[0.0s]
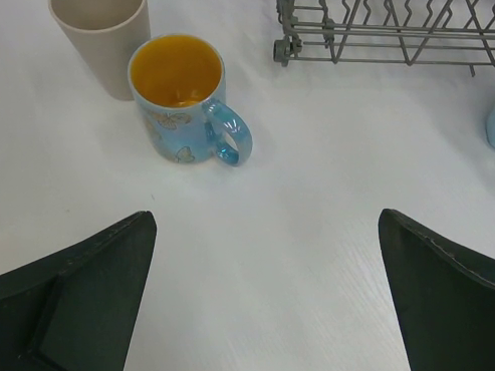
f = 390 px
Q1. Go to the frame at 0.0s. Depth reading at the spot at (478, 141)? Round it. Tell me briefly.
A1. 46 centimeters from the camera.

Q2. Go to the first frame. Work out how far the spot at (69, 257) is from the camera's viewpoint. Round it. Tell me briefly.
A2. Its depth is about 10 centimeters.

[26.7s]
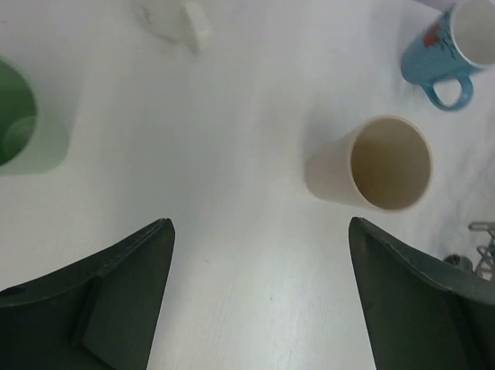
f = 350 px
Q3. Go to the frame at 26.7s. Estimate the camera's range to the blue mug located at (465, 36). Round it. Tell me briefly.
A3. Roughly 41 centimeters.

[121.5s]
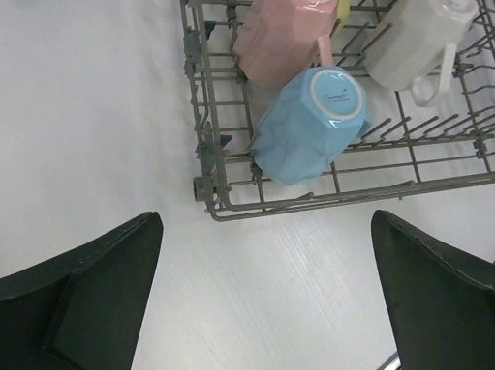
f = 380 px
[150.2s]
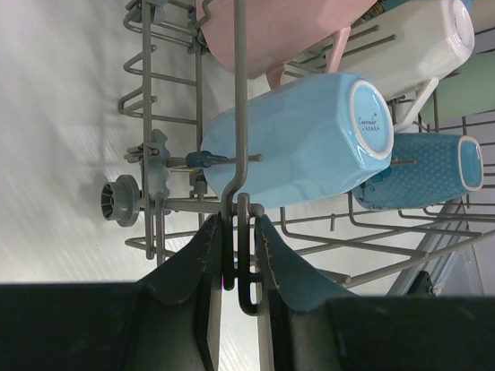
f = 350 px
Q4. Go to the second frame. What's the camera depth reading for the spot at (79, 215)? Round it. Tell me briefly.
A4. Roughly 36 centimeters from the viewpoint.

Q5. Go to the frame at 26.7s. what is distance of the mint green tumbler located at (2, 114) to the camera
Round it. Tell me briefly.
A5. The camera is 33 centimeters from the mint green tumbler located at (2, 114).

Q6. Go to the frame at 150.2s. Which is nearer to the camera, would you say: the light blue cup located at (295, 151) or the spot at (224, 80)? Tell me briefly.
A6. That's the light blue cup located at (295, 151).

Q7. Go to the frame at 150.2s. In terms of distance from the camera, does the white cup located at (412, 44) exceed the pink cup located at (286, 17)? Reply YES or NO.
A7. YES

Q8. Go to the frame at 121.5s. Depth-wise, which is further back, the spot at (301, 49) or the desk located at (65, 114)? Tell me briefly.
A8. The desk located at (65, 114) is farther.

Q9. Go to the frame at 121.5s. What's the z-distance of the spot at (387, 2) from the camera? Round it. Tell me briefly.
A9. Maybe 49 centimeters.

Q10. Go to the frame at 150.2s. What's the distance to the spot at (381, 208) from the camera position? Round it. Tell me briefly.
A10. Roughly 37 centimeters from the viewpoint.

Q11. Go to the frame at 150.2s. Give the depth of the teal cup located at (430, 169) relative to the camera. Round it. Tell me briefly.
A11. Roughly 32 centimeters.

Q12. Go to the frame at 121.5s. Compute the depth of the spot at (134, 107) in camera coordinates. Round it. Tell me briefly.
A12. The depth is 42 centimeters.

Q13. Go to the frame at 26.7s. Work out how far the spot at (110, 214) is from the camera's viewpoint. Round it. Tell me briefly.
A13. Depth: 37 centimeters.

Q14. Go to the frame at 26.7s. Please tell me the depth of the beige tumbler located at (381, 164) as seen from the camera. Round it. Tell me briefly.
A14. The beige tumbler located at (381, 164) sits about 37 centimeters away.

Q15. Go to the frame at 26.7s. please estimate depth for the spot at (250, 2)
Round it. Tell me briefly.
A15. It's about 42 centimeters away.

